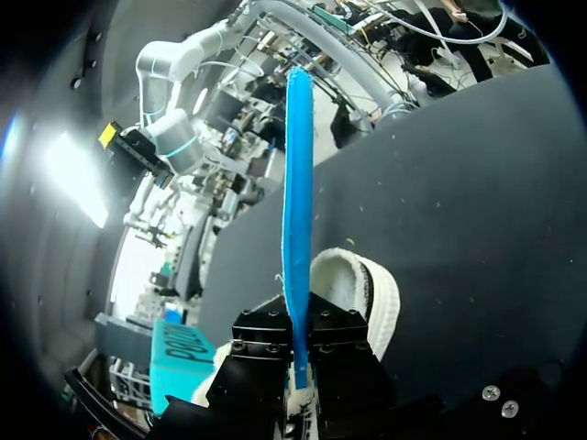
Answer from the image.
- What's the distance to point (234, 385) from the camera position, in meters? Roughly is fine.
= 0.05
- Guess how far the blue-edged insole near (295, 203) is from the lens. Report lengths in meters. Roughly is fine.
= 0.08
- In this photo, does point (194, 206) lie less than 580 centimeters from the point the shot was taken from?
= yes
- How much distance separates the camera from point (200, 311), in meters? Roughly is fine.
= 0.56
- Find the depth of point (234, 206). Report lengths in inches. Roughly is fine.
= 118
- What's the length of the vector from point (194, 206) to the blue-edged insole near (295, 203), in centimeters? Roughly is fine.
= 474
